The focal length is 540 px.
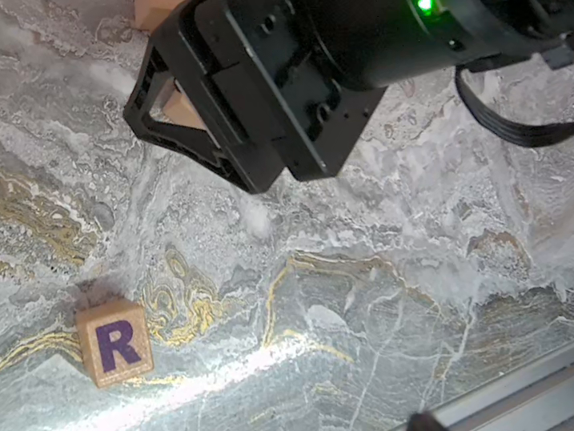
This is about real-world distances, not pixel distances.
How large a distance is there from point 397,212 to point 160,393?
0.185 metres

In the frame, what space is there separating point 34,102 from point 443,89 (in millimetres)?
277

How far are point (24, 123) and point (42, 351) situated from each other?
0.110 m

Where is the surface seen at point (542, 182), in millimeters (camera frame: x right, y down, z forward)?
(172, -26, 447)

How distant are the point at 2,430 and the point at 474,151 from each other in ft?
1.116

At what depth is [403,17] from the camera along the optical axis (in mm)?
161

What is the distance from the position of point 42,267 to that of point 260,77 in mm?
164

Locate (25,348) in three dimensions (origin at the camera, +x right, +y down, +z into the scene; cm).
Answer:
(-13.1, 6.4, 25.7)

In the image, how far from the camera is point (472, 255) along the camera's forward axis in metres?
0.411

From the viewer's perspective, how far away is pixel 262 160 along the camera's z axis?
0.200m

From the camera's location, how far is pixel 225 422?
31.5cm

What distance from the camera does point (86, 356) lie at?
0.255 meters

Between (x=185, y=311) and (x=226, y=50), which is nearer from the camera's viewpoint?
(x=226, y=50)

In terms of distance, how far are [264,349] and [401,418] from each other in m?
0.101

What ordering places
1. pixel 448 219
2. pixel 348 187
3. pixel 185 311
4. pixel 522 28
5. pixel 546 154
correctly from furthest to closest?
1. pixel 546 154
2. pixel 448 219
3. pixel 348 187
4. pixel 185 311
5. pixel 522 28

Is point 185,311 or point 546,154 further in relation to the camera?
point 546,154

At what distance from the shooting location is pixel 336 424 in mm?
352

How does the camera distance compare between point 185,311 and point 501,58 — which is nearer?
point 501,58

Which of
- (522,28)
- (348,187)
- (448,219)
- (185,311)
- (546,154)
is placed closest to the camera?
(522,28)

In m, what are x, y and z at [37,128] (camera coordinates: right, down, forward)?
(-0.130, -0.041, 0.259)

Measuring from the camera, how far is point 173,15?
17.1 cm

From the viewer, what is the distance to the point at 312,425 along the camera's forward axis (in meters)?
0.344

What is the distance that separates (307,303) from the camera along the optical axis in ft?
1.128
